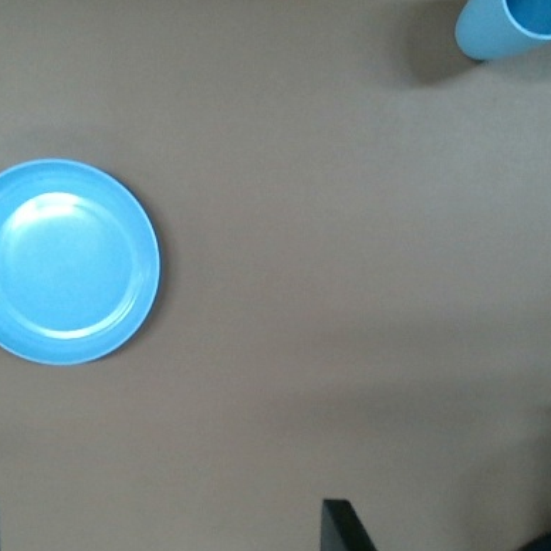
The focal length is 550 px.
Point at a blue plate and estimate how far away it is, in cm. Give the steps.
Location: (57, 252)
Edge pixels: (56, 159), (56, 364)
Size in the image = 364 - 159 = 205 px
Real size ≈ 19.9 cm
Distance from the camera = focal length × real size / size in the image = 550 × 19.9 / 205 = 53.4 cm
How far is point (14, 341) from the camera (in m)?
0.548
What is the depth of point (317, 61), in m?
0.519
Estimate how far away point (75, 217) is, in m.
0.538
